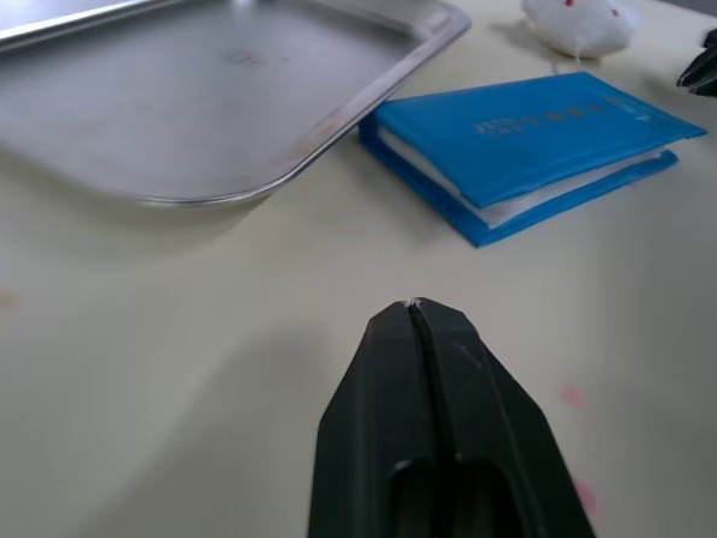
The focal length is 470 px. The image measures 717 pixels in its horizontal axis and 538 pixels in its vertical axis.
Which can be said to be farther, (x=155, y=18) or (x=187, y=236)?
(x=155, y=18)

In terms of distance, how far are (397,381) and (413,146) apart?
15.8 centimetres

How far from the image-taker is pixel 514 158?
0.202m

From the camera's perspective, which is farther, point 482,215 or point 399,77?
point 399,77

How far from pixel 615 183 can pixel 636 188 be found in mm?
18

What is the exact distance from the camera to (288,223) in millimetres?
184

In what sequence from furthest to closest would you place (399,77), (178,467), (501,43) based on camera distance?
(501,43) > (399,77) > (178,467)

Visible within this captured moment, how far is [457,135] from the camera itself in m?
0.212

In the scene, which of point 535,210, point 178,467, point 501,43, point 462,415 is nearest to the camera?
point 462,415

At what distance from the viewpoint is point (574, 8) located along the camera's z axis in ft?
1.170

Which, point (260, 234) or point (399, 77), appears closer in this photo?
point (260, 234)

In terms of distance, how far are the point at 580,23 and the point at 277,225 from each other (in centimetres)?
32.2

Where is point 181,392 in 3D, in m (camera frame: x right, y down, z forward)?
(-0.048, 0.034, 0.128)

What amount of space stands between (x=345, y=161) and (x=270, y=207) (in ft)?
0.176

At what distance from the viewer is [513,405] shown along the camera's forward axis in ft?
0.213

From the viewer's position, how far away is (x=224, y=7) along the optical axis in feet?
1.149

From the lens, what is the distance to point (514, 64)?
0.352m

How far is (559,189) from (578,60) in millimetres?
232

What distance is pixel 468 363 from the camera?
0.070m

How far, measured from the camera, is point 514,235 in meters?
0.199

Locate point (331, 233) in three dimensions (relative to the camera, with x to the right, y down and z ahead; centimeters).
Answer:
(-1.0, -1.4, 18.5)

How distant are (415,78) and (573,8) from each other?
0.161 meters

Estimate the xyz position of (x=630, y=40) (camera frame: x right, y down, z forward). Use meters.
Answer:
(0.215, -0.181, 0.363)
